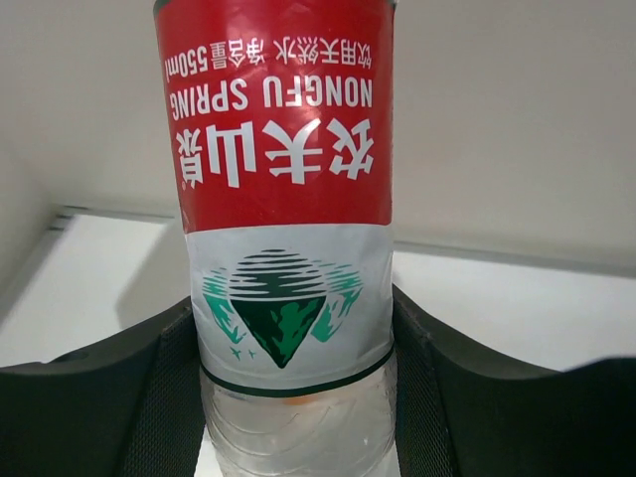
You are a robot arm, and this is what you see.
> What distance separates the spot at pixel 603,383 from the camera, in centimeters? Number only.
3.7
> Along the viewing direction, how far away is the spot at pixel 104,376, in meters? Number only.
0.067
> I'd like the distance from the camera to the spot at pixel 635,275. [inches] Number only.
26.1
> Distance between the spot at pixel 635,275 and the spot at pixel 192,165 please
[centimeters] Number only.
81.4
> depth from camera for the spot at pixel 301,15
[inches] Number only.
3.1
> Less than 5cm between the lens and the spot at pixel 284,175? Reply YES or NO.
NO
